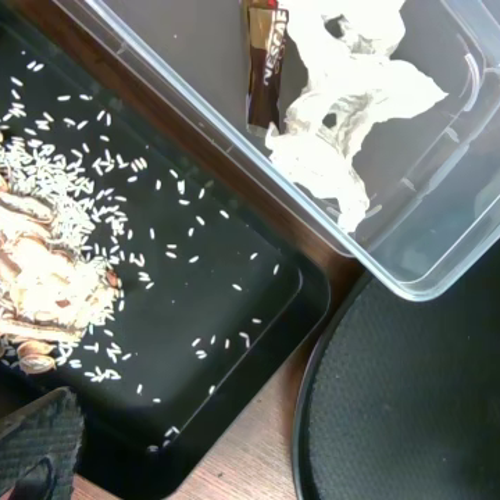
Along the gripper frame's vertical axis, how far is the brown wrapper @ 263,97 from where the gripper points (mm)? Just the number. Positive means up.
38

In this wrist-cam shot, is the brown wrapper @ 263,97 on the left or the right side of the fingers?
left

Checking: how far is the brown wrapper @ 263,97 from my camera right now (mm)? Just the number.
253

